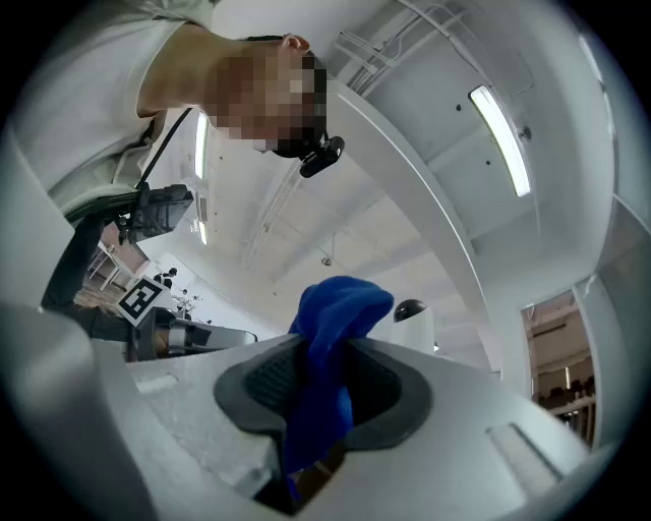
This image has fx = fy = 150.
Comparing point column 322, row 355 with point column 432, row 375, the nearer to the camera is point column 432, row 375.
In camera coordinates, point column 240, row 142 has a depth of 211.9 cm.
The photo places point column 260, row 155 at a depth of 225.1 cm.
Point column 240, row 142 and point column 432, row 375 are 332.1 cm apart.
